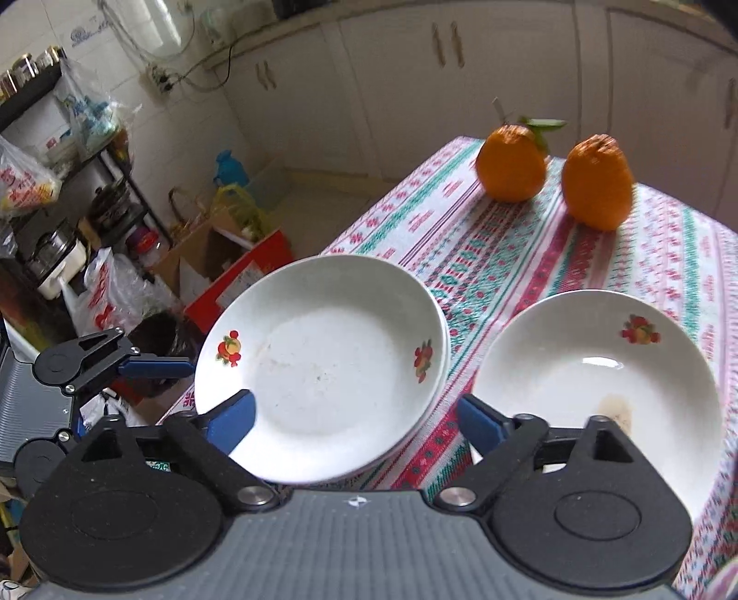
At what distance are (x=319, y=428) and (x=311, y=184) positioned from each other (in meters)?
1.599

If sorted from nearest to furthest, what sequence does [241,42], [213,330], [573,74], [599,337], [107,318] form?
[599,337] → [213,330] → [573,74] → [107,318] → [241,42]

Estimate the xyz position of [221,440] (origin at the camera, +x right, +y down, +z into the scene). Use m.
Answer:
(-0.044, 0.040, 0.101)

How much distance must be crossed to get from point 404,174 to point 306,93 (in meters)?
0.531

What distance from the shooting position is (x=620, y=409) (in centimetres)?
17.7

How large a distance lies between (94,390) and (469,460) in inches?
10.10

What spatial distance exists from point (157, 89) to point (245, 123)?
1.733 ft

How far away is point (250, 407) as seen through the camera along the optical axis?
0.408 feet

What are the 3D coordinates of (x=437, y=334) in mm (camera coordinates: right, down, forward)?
(49, 11, 209)

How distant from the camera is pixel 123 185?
43.34 inches

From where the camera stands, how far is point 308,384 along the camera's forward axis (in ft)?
0.807

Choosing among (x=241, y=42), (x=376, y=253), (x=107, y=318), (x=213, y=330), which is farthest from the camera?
(x=241, y=42)

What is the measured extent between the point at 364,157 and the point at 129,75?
3.951 feet

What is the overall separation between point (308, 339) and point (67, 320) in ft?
4.063

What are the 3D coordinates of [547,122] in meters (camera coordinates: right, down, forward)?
(0.177, -0.181, 0.247)

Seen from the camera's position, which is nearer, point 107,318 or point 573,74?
point 573,74

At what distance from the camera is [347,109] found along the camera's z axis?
1142 mm

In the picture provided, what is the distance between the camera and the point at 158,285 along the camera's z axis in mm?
1016

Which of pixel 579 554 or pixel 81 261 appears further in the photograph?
pixel 81 261

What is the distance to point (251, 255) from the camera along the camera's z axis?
30.67 inches

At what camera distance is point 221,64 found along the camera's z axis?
124.2cm

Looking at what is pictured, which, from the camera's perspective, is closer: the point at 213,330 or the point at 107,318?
the point at 213,330

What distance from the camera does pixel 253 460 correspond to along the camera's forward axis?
0.640ft
